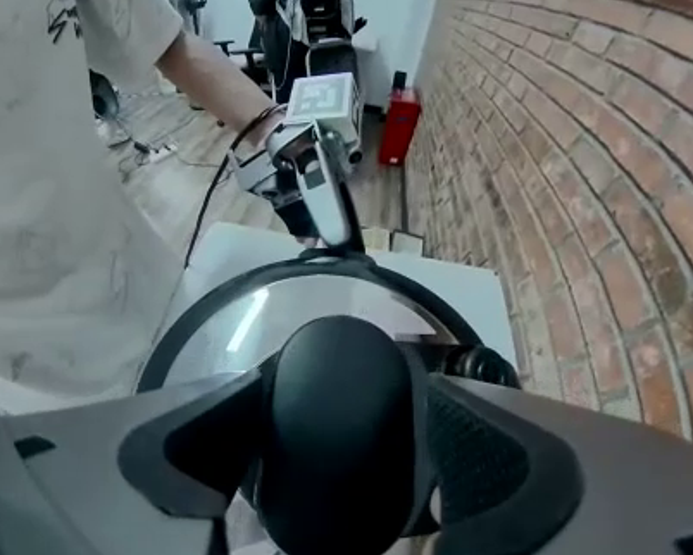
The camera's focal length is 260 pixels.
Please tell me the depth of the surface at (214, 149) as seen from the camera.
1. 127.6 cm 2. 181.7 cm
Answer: 2.
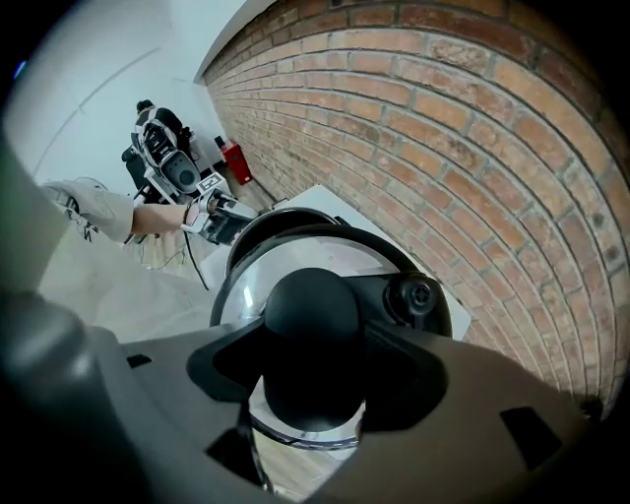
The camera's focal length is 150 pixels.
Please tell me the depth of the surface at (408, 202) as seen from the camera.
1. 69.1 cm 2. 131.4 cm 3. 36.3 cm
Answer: 3.
